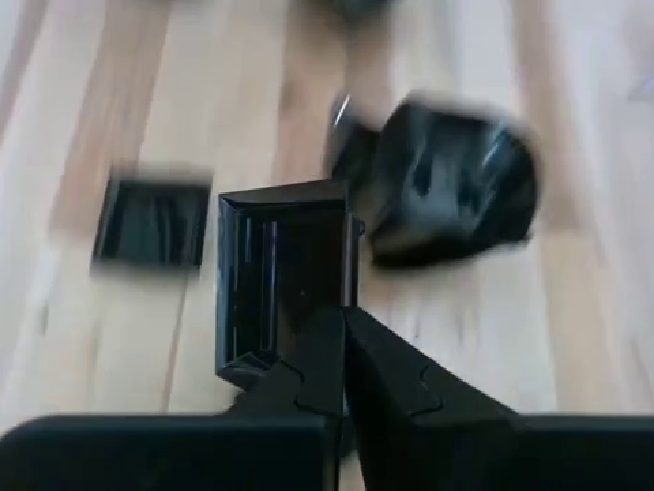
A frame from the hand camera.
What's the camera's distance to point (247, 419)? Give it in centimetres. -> 3.5 centimeters
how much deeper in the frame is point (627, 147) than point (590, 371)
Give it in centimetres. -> 6.0 centimeters
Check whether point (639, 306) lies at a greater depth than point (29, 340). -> Yep
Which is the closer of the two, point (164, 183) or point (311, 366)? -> Point (311, 366)
